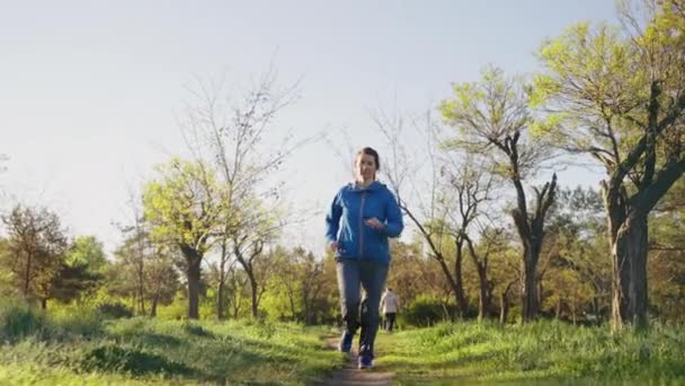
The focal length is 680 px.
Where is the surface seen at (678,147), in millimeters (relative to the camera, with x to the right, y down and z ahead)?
(7414, -1006, 15039)

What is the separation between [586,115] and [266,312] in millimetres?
63042

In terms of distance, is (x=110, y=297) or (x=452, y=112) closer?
(x=452, y=112)

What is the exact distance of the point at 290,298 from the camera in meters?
69.6

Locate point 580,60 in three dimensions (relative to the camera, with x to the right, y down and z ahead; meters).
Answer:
(6.01, -3.34, 17.22)

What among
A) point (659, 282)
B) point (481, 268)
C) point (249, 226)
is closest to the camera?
point (249, 226)

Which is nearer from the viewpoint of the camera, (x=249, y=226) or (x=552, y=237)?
(x=249, y=226)

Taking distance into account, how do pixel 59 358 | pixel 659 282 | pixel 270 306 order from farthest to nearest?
pixel 270 306
pixel 659 282
pixel 59 358

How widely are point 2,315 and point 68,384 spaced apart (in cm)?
565

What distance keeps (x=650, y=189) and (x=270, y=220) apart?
15.4 m

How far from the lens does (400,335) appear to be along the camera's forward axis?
845 inches

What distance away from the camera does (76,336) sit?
7.97 meters

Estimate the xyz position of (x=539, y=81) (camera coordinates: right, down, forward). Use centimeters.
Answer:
(521, -294, 1809)

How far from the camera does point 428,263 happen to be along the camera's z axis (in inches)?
2244

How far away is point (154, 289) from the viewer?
59812 millimetres

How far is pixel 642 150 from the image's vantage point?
14.8m

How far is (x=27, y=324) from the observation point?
9062mm

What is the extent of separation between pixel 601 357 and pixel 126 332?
7046mm

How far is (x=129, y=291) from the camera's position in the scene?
65.2 metres

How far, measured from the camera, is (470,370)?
8352mm

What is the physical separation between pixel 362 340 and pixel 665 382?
352cm

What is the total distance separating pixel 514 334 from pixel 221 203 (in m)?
13.0

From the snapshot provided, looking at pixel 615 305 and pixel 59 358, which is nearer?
pixel 59 358
